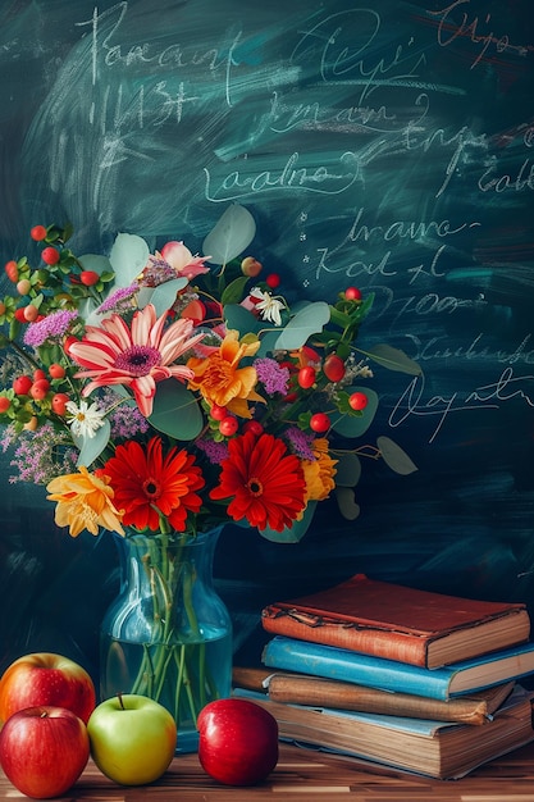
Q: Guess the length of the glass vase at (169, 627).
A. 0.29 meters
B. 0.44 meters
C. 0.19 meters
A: C. 0.19 meters
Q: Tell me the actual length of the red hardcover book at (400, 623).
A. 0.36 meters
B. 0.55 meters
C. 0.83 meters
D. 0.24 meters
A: D. 0.24 meters
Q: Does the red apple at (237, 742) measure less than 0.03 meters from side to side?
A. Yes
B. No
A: B. No
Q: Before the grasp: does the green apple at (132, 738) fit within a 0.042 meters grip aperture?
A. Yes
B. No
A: B. No
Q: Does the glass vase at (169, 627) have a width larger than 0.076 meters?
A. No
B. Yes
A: B. Yes
